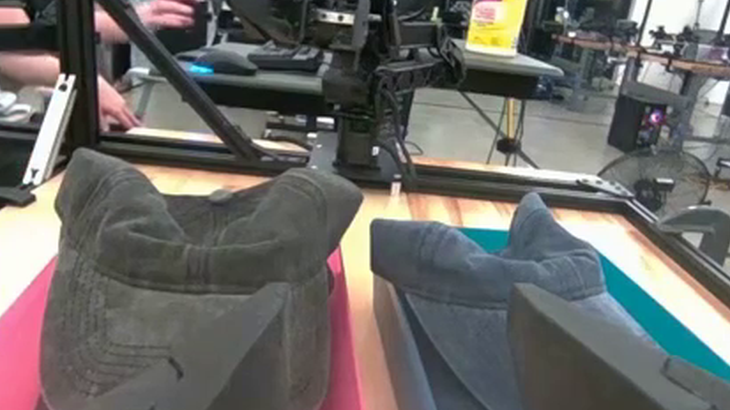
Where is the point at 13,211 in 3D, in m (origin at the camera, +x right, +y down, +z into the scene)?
(-0.361, 0.006, 0.576)

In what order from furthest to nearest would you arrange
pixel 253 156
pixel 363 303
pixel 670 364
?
pixel 253 156 > pixel 363 303 > pixel 670 364

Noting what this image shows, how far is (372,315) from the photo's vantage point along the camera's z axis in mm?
478

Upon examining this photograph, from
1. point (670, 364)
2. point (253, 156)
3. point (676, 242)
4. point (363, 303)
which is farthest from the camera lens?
point (253, 156)

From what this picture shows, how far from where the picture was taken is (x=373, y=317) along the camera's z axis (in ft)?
1.560

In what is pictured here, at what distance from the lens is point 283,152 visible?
80.3cm

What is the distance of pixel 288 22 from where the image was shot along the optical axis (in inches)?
21.48

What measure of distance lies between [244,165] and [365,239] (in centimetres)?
23.9

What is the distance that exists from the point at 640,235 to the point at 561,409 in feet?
2.253

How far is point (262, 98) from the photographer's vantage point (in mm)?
1073

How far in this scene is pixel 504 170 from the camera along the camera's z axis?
858mm

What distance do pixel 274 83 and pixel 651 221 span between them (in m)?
0.684

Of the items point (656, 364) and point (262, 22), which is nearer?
point (656, 364)

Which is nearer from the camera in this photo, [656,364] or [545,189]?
[656,364]

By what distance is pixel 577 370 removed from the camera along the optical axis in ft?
0.267

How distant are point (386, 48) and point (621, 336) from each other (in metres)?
0.642

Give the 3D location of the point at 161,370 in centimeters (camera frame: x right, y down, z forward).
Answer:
(-2.5, 2.0, 6.9)

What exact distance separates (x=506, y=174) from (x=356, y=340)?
18.34 inches

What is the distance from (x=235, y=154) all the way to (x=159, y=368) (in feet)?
2.411

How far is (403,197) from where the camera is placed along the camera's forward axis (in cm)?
74.5

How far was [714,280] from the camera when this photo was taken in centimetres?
57.6

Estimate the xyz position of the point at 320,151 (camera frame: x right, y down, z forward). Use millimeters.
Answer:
(-64, -77, 823)
